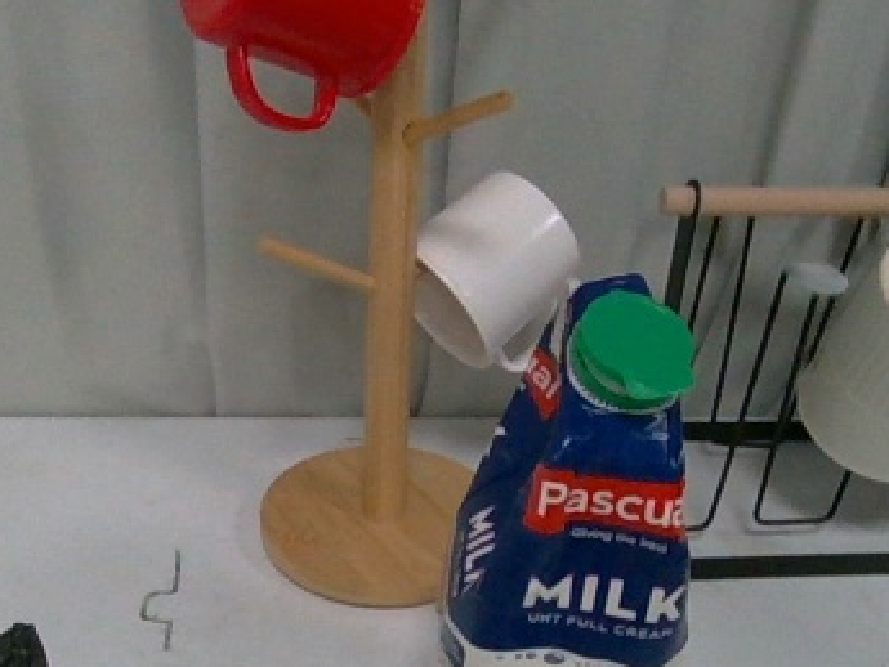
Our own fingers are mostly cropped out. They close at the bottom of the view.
**Where does the green cap sit, left or right, with respect to the gripper?**
right

**Measured only along the gripper's pointing direction, how far away from the fingertips is the wooden mug tree? Roughly is fine.**
35 centimeters

**How far ahead of the fingertips is the green cap, measured along the gripper's pointing direction? Roughly is fine.**
16 centimeters

